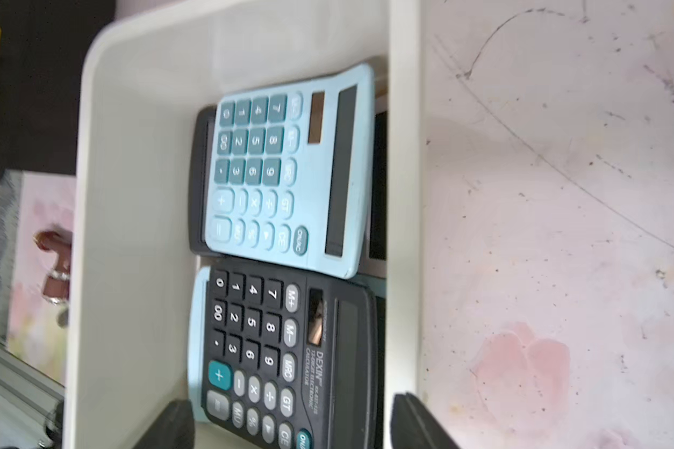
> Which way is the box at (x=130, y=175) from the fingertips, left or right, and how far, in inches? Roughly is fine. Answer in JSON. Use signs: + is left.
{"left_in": 5}
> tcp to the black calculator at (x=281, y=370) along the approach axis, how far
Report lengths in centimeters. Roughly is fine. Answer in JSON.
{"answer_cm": 11}
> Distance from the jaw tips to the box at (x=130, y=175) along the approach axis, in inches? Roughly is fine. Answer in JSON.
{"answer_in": 7}
